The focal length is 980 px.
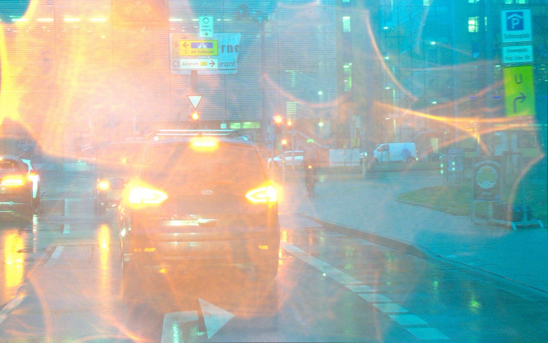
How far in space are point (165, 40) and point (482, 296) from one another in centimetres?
2555

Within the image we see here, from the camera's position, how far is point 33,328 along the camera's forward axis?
28.5 feet

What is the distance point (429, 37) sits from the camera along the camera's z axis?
17081mm

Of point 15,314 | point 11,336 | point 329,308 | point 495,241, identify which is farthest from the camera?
point 495,241

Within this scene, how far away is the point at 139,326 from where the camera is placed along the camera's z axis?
34.3 ft

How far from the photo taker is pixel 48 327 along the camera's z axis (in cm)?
881

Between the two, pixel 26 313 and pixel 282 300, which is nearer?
pixel 26 313

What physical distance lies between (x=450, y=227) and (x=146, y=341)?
8076 millimetres

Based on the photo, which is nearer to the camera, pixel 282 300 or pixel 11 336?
pixel 11 336

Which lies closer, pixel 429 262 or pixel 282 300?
pixel 282 300

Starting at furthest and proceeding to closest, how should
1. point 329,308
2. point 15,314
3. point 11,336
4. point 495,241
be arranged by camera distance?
point 495,241 > point 329,308 > point 15,314 > point 11,336

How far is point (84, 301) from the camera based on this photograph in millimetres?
10366

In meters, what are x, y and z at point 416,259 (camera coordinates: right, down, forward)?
(2.55, 1.61, 17.32)

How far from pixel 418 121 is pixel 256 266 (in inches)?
293

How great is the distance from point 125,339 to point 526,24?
9704 millimetres

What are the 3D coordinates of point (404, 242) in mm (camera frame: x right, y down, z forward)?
(2317, 1302, 17150)

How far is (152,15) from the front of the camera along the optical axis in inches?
1572

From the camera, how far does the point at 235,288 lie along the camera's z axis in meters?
10.6

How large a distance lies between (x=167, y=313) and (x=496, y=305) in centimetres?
814

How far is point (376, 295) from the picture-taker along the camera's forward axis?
35.4ft

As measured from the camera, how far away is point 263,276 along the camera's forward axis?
1070 centimetres

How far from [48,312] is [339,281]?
3592 mm

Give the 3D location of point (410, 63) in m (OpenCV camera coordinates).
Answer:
(2.43, -1.82, 17.21)
